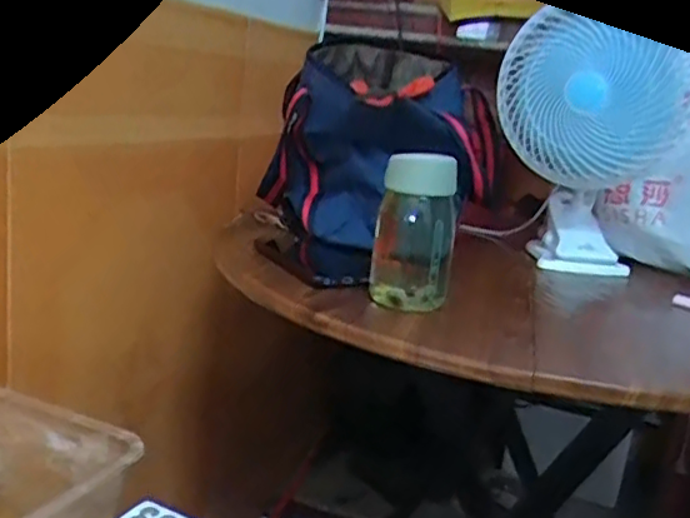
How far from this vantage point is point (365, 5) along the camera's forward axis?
3.637 ft

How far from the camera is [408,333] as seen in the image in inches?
24.58

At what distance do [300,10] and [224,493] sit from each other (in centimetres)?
94.3

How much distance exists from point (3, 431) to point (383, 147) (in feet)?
1.454

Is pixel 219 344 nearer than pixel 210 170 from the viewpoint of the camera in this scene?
No

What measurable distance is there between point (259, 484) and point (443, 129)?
0.929m

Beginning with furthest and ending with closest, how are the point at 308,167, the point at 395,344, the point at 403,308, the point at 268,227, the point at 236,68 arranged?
1. the point at 236,68
2. the point at 268,227
3. the point at 308,167
4. the point at 403,308
5. the point at 395,344

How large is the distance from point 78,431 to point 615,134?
1.790ft

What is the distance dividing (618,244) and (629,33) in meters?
0.322

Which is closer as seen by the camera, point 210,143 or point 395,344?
point 395,344

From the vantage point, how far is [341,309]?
2.063ft

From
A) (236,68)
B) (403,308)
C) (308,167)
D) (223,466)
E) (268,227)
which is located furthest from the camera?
(223,466)

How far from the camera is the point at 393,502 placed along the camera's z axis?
1.470 m

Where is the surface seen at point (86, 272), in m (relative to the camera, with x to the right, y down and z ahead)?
(-0.307, 0.016, 0.853)

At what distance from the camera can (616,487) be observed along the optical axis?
59.24 inches

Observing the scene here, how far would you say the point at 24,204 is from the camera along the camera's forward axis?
800 mm

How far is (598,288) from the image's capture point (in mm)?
791

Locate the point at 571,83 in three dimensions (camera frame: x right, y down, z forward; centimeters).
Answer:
(21.8, -16.9, 69.1)

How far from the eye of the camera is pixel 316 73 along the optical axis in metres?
0.750

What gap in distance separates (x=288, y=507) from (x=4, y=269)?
0.888 metres

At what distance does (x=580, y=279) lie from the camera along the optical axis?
81.6 cm

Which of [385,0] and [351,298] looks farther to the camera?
[385,0]

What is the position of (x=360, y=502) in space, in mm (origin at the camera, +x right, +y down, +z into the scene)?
(32, 495, 1462)
